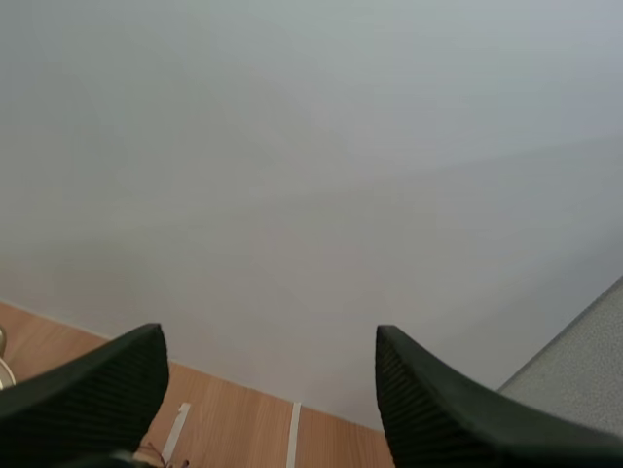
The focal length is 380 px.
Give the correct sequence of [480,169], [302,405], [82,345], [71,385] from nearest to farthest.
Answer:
[71,385], [480,169], [82,345], [302,405]

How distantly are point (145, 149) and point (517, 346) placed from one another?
1.757 ft

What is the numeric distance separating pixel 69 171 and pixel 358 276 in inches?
14.00

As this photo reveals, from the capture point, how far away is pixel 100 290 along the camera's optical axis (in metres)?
0.508

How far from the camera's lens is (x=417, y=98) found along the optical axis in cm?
35.6

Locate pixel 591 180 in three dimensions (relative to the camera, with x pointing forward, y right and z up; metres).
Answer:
(0.391, 0.291, 0.060)

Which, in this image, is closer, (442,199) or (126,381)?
(126,381)

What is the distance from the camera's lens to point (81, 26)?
342mm

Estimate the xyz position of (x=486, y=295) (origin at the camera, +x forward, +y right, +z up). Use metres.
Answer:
(0.475, 0.218, -0.073)

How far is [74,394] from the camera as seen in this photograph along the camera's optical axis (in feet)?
0.241

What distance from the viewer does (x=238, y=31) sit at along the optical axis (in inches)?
13.18

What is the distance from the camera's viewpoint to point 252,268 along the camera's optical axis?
47.2cm

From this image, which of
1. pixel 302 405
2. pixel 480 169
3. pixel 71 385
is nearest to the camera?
pixel 71 385

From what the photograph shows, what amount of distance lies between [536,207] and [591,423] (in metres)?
0.265

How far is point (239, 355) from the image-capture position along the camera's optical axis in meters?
0.554

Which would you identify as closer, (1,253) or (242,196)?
(242,196)

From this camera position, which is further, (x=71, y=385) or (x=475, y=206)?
(x=475, y=206)

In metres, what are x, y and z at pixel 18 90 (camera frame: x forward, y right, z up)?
(0.377, -0.298, 0.149)

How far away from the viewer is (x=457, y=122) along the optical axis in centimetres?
36.6

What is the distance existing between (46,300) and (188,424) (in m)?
0.265

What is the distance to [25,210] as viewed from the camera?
451 mm

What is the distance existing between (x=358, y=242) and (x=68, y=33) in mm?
354
